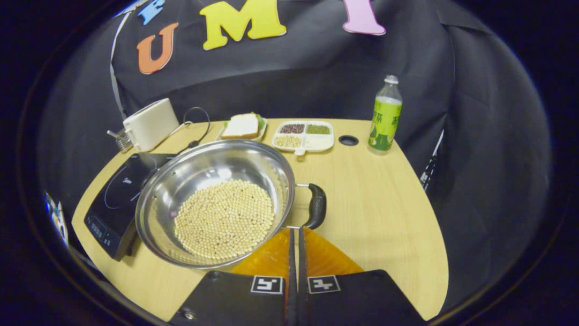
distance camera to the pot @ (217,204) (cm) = 27.6
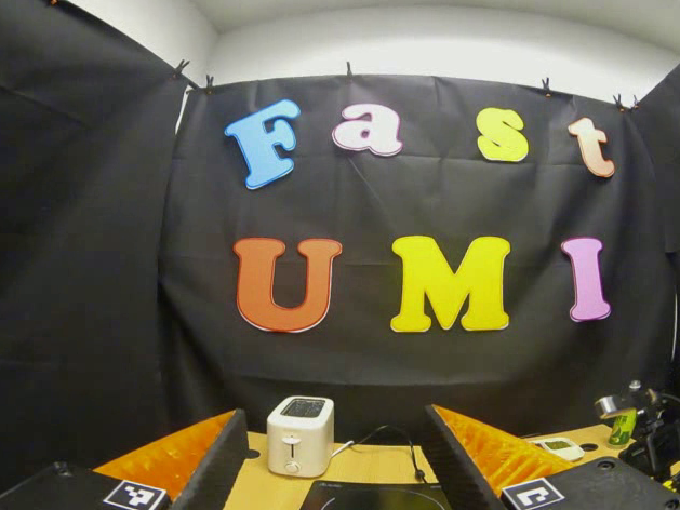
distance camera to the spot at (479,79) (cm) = 116.4
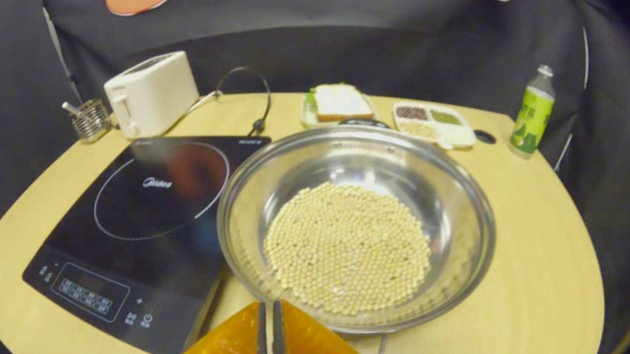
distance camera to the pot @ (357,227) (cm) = 31.6
